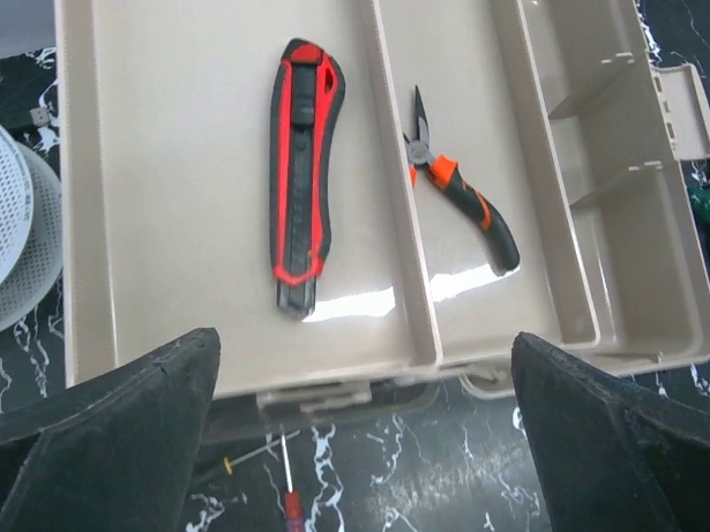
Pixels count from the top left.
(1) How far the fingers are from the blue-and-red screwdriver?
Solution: 33.4 centimetres
